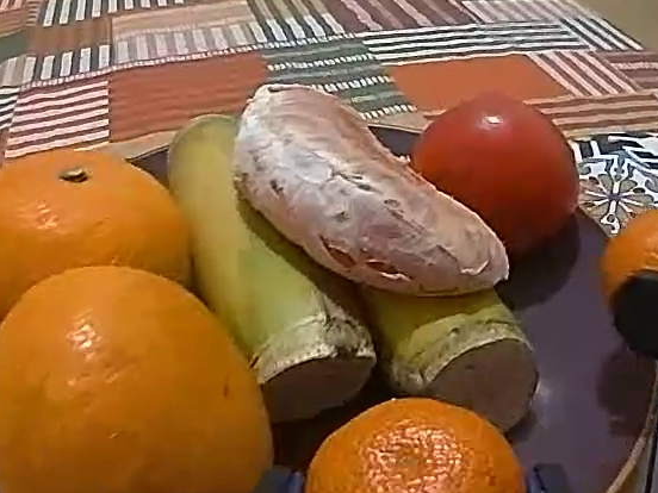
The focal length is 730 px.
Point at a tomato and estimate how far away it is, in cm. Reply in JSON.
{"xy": [492, 154], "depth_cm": 20.3}
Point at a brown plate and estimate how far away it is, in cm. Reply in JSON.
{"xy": [593, 412], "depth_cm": 17.7}
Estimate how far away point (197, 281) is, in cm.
18.6
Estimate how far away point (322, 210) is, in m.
0.159
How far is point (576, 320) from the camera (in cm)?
20.5
